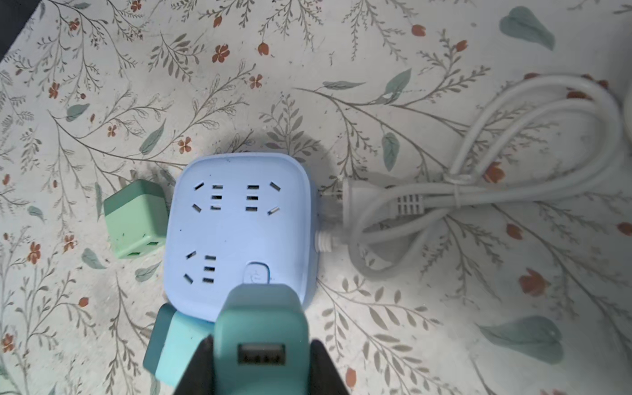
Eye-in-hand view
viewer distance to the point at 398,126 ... 0.203 metres
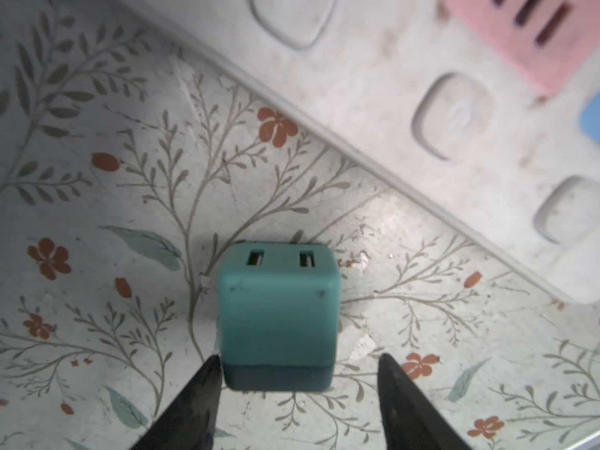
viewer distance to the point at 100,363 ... 0.121 metres
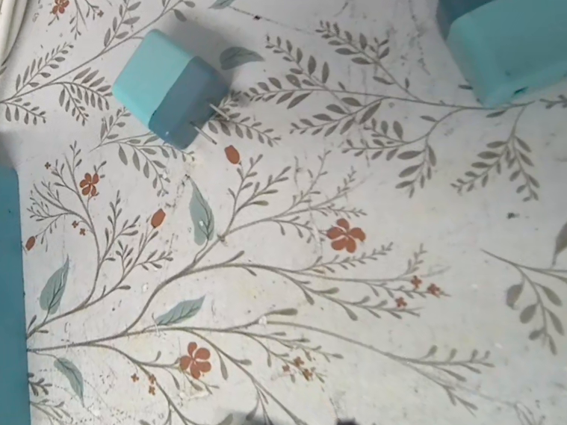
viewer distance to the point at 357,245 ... 0.242 metres
